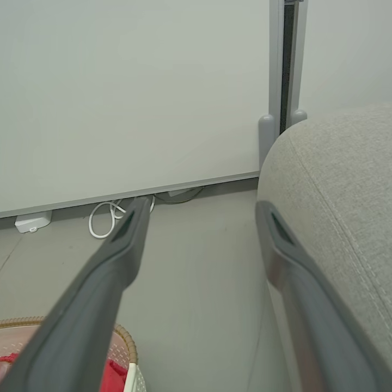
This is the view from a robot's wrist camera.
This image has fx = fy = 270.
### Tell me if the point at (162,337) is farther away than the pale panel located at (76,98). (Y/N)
N.

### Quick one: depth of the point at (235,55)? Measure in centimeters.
About 55.7 cm.

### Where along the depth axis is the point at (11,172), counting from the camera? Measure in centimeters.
About 70.1 cm.

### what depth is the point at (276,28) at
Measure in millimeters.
About 529 mm.

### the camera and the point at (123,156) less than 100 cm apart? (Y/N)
Y.

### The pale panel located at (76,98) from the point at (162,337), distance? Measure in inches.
About 21.1 in.

